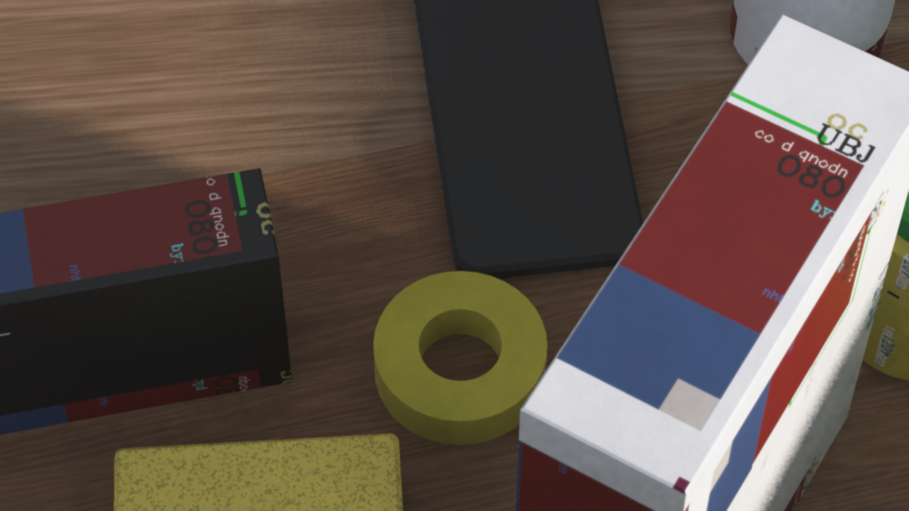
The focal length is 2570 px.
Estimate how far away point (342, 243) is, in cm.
103.5
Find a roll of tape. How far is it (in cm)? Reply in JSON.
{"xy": [449, 315], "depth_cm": 99.9}
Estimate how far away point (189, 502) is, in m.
0.930
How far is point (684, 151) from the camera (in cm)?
105.9
